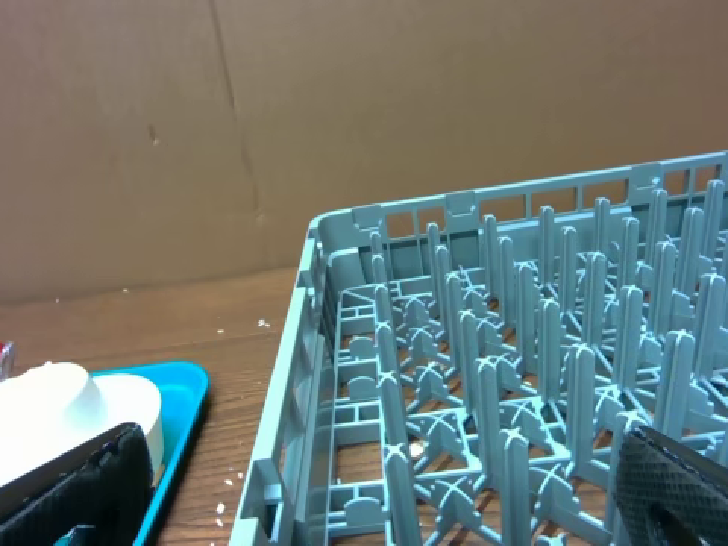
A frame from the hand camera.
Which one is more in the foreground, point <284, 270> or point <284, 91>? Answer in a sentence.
Point <284, 270> and point <284, 91> differ in depth, and the closer of them is point <284, 91>.

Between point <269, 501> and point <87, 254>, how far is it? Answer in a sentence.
A string stretched from point <87, 254> to point <269, 501> would measure 56 cm.

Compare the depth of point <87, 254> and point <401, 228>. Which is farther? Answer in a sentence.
Ranking point <87, 254> and point <401, 228> by depth, the farther comes out as point <87, 254>.

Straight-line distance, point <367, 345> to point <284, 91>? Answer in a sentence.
Measured in 3D, the distance from point <367, 345> to point <284, 91> is 31 cm.

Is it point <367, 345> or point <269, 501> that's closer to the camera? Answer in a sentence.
Of point <367, 345> and point <269, 501>, the one in front from the camera's view is point <269, 501>.

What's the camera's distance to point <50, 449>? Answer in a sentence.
From the look of it, point <50, 449> is 30 cm from the camera.

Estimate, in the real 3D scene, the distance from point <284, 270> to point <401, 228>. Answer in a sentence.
A straight line from point <284, 270> to point <401, 228> would be 20 cm long.

